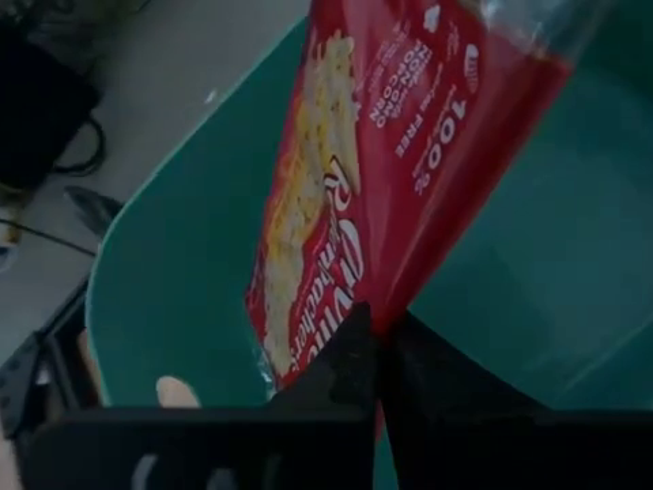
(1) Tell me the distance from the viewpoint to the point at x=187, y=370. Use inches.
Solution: 7.9 inches.
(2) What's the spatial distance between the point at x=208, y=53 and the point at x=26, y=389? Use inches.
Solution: 62.6 inches.
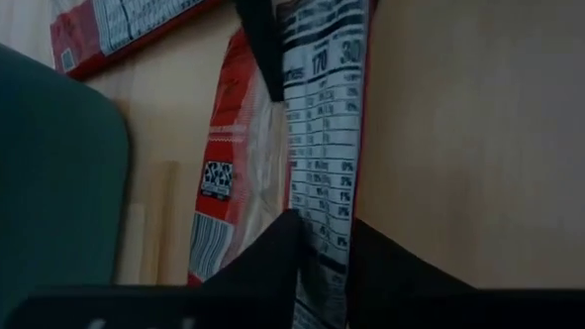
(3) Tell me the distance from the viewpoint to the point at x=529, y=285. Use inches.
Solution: 4.8 inches.
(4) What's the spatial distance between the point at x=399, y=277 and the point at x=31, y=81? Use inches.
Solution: 7.0 inches.
